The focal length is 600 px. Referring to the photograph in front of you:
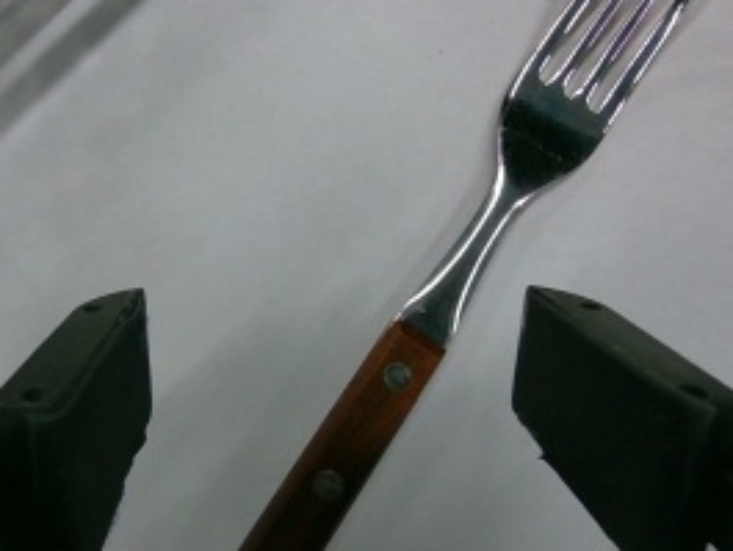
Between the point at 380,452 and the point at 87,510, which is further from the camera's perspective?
the point at 380,452

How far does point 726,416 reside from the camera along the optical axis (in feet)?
0.226

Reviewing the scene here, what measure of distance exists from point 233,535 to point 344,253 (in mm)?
68

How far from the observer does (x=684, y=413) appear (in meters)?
0.069

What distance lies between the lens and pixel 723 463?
0.070 meters

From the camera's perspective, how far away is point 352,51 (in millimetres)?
143

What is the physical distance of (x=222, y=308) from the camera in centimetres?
13.4

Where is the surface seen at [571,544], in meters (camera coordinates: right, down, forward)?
(0.044, 0.059, 0.137)

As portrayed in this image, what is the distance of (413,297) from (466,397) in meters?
0.025

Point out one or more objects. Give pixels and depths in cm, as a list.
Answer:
- fork (477, 250): 14.0 cm

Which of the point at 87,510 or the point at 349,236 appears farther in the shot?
the point at 349,236

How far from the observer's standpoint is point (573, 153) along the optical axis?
144 millimetres

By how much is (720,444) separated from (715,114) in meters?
0.106

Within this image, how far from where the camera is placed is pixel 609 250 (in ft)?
0.473

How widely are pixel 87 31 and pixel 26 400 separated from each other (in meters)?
0.108

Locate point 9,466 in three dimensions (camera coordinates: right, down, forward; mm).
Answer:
(-39, 21, 60)

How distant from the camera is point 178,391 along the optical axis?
0.131 metres
